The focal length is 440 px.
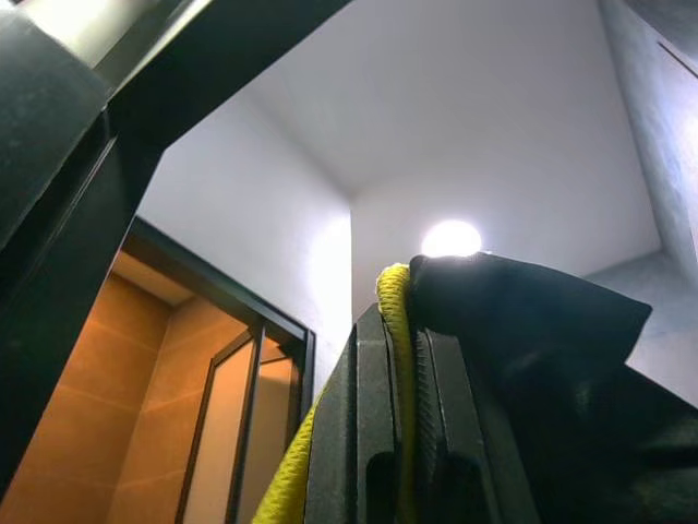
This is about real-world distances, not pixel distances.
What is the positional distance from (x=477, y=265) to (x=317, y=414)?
4.8cm

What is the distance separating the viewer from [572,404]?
3.54 inches

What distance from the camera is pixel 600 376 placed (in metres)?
0.090

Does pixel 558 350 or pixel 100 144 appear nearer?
pixel 558 350

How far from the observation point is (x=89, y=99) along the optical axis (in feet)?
2.750

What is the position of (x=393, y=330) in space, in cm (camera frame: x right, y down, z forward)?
(0.9, 1.5, 9.1)

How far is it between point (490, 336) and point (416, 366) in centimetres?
1.9

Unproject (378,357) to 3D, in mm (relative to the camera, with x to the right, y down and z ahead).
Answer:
(5, 19, 81)

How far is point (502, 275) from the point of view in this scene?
0.097m

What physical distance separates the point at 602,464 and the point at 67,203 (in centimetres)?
92.8

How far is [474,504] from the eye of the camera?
0.065 metres

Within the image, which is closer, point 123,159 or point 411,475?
point 411,475

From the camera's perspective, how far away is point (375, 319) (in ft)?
0.307

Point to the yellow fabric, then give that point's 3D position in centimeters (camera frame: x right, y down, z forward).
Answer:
(395, 329), at (1.0, 1.5, 9.2)

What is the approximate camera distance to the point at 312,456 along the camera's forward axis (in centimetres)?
7.0

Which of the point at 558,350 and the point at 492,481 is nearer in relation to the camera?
the point at 492,481

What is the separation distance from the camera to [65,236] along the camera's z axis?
79.2cm
